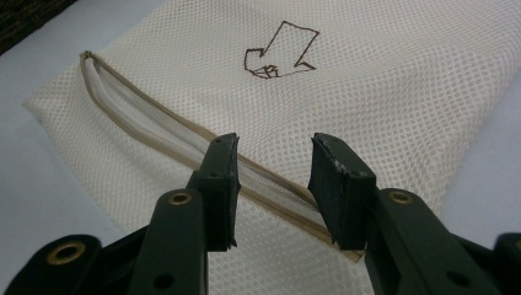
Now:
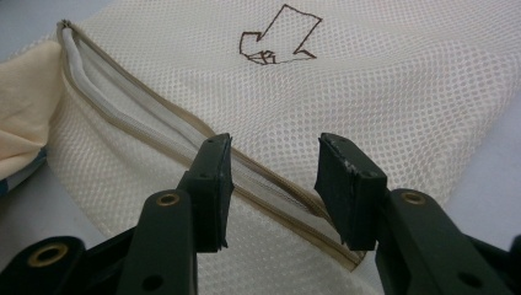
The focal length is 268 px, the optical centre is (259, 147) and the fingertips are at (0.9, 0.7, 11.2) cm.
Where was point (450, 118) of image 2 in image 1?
[443, 117]
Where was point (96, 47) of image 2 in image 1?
[115, 72]
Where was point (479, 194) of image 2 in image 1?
[475, 186]
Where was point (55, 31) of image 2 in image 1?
[79, 61]
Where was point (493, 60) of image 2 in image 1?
[480, 61]
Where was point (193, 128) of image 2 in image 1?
[206, 141]
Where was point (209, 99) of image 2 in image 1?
[219, 113]
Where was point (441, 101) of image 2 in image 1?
[434, 102]
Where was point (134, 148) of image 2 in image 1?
[155, 159]
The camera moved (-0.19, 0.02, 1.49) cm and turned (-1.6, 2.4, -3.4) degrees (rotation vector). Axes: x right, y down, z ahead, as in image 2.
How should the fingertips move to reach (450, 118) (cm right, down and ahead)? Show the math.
In image 1: (443, 117)
Lens distortion: small
With the camera's turn undone = (443, 117) rotated by (1.6, -2.4, 3.4) degrees = (429, 121)
Shift in x = 429 - 450 = -21 px
Pixels from centre = 429 - 259 = 170 px
Depth = (focal length · move right - pixels from centre · move ahead) / shift = (268 · (-0.19) - 170 · 1.49) / (-21) = (-50.92 - 253.3) / (-21) = -304.22 / (-21) = 14.5 cm
Right of the camera = (x - centre x) · depth / focal length = (450 - 259) · 14.5 / 268 = 10.3 cm
Down from the camera = (y - centre y) · depth / focal length = (118 - 147) · 14.5 / 268 = -1.6 cm
From the fingertips = (right, down, depth) - fingertips = (10.3, -1.6, 14.5) - (0.9, 0.7, 11.2) = (9.4, -2.3, 3.3) cm
If I closed now, would that point be between the fingertips? no
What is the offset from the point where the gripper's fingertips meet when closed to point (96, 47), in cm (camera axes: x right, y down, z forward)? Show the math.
In image 1: (115, 72)
Lens distortion: small
With the camera's turn undone = (115, 72) rotated by (1.6, -2.4, 3.4) degrees = (104, 53)
Shift in x = 104 - 96 = 8 px, too small to triangulate
Estimated depth ≈ 19.4 cm
Right of the camera ≈ -12.0 cm
Down from the camera ≈ -7.3 cm
From the fingertips = (right, down, depth) - fingertips = (-12.0, -7.3, 19.4) - (0.9, 0.7, 11.2) = (-12.9, -8.0, 8.2) cm
If I closed now, would that point be between the fingertips? no
